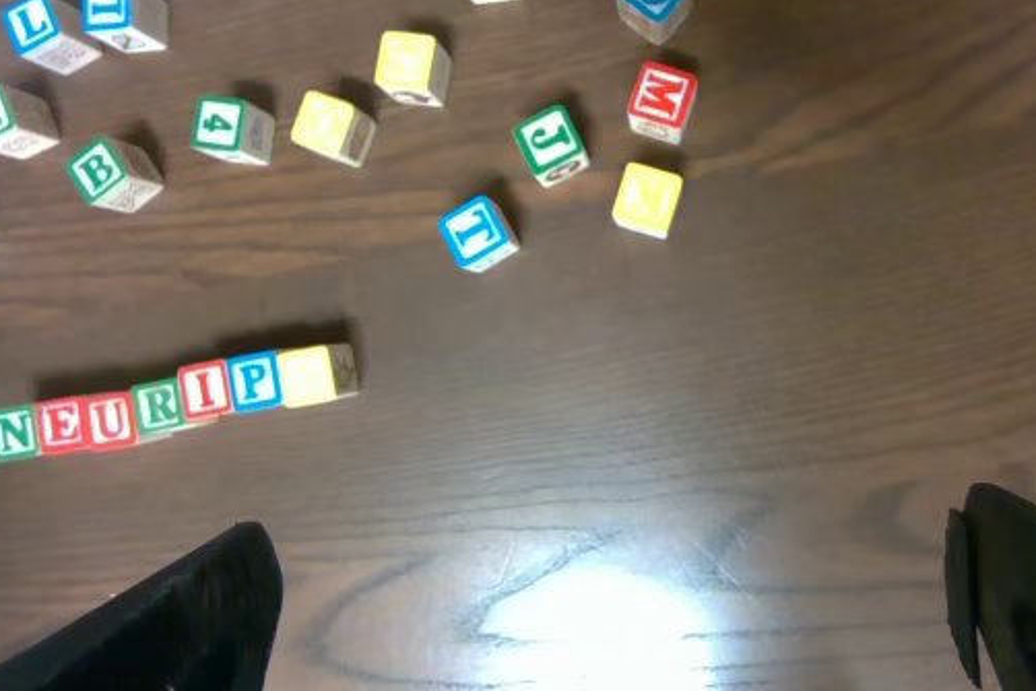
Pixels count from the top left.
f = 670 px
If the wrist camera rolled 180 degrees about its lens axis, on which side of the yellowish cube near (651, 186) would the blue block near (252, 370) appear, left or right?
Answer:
right
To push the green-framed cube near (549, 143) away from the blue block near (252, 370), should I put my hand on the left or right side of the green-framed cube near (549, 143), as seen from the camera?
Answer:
left
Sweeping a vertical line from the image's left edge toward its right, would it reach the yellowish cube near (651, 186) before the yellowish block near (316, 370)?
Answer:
no
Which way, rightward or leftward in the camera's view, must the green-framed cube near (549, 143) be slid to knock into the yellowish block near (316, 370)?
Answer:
leftward
